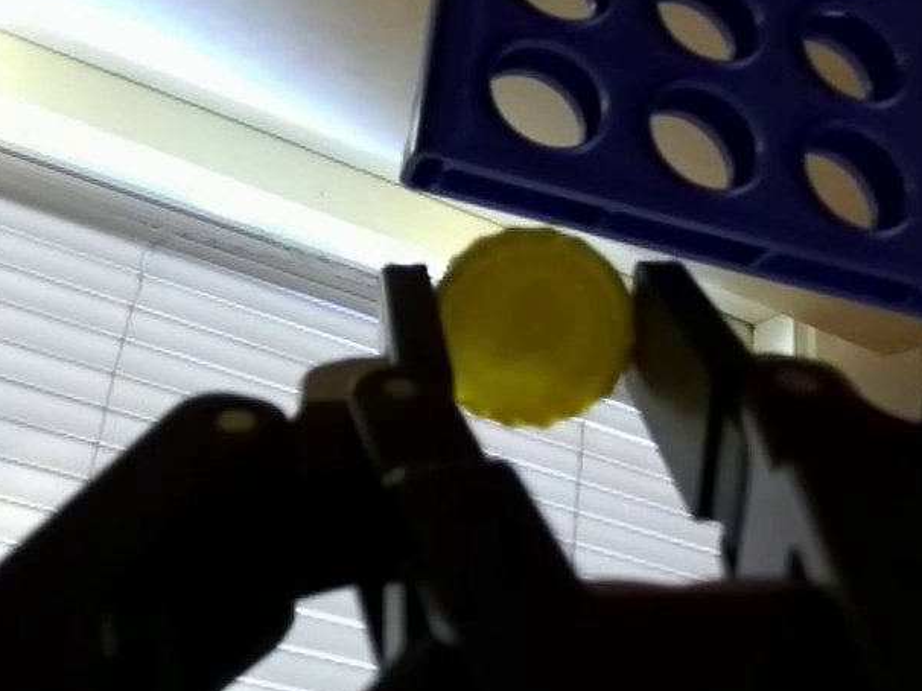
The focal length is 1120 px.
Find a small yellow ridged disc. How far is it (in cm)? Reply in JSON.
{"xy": [531, 292], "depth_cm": 15.7}
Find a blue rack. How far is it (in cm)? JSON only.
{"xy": [869, 38], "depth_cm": 25.5}
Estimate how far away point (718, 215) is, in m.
0.222
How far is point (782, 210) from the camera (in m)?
0.226
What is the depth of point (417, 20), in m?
0.596
